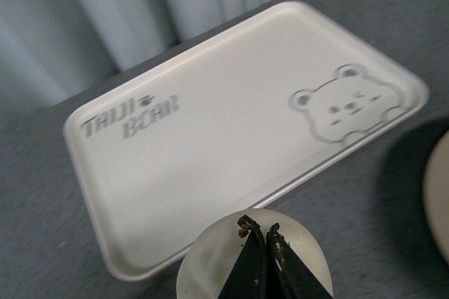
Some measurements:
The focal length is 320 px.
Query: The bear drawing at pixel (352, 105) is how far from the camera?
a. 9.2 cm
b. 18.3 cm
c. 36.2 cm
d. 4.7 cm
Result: c
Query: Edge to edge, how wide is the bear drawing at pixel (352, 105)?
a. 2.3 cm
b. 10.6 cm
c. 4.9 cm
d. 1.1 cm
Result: b
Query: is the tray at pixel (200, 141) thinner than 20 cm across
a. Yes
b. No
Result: b
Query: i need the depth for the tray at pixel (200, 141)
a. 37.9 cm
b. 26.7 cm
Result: a
